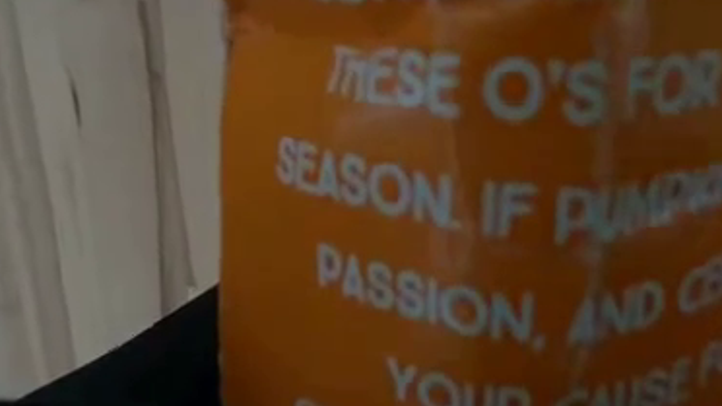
### So is the spot at pixel (686, 10) further from the camera than 30 millimeters, would you say?
Yes

### Kindly provide the distance between the spot at pixel (92, 12) and the spot at pixel (268, 82). (in mm)
287 millimeters

### Can you tell how far the spot at pixel (243, 220) is from the camera, in mm?
65 millimeters

### When you look at this picture and think about how far things are from the camera, which would you say is nearer, the spot at pixel (92, 12) or the spot at pixel (136, 331)?
The spot at pixel (92, 12)

